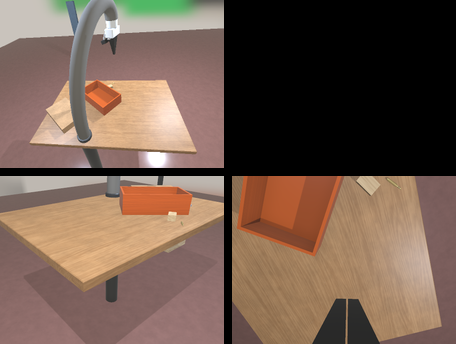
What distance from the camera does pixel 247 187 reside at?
32.5 cm

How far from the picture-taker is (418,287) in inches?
19.33

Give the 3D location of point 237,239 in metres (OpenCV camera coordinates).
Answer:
(-0.302, -0.058, 0.449)

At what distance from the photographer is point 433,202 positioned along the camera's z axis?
1.113m

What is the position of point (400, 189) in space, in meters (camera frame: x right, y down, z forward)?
(0.141, -0.175, 0.391)

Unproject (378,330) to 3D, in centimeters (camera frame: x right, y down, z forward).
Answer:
(12.3, 25.1, 55.9)

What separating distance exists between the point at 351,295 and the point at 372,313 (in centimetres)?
10.0

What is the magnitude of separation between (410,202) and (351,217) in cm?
15.5

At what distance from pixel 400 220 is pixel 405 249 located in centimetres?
8.6

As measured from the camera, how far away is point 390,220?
418mm

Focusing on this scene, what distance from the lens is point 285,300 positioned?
521mm

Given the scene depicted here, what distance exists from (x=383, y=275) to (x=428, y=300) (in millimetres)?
176

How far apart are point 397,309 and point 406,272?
0.138m

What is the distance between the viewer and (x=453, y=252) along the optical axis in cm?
124.6

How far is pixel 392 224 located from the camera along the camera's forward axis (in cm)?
42.2

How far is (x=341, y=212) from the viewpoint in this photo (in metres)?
0.414

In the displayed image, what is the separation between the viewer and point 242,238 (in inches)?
17.60
